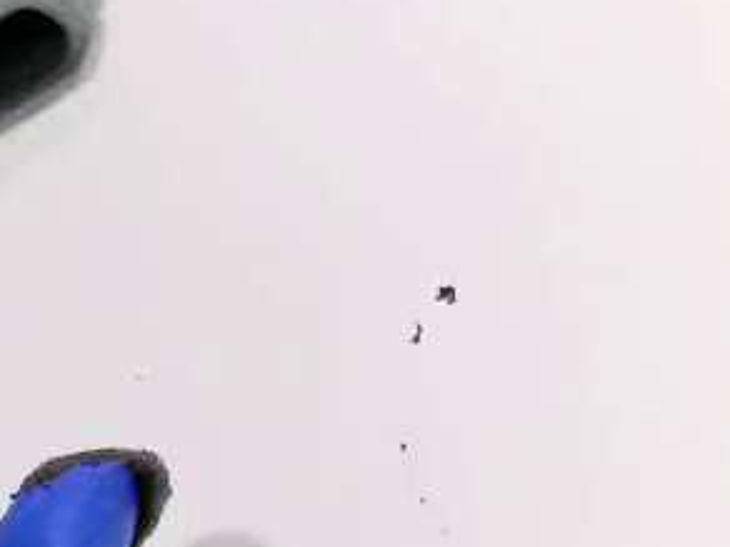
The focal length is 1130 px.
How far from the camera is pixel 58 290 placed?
23.1 cm

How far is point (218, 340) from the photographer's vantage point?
8.28 inches

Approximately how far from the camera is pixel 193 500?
0.200 meters

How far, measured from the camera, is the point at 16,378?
22.6 centimetres

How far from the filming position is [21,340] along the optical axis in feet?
0.753
